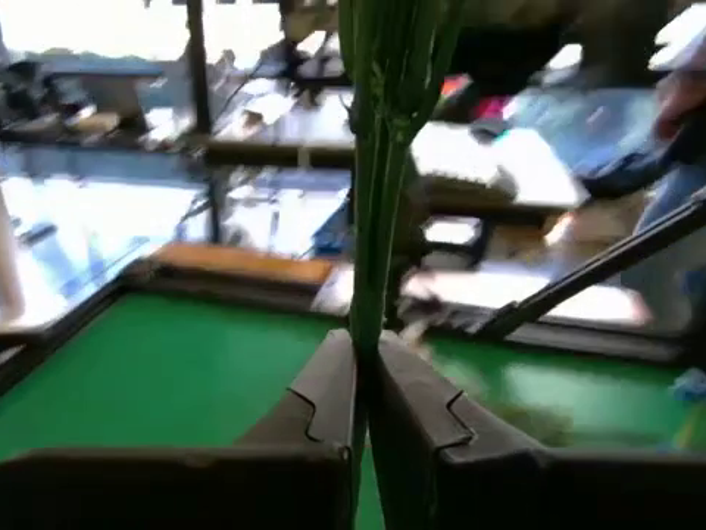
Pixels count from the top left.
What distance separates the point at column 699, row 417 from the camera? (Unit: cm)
52.4 centimeters
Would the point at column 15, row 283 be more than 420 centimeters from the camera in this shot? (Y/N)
N
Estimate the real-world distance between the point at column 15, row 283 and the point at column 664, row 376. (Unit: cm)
251.1 centimeters
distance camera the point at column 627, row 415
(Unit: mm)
518 millimeters
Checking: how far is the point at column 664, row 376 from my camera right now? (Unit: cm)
58.7 centimeters
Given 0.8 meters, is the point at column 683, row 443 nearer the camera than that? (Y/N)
Y
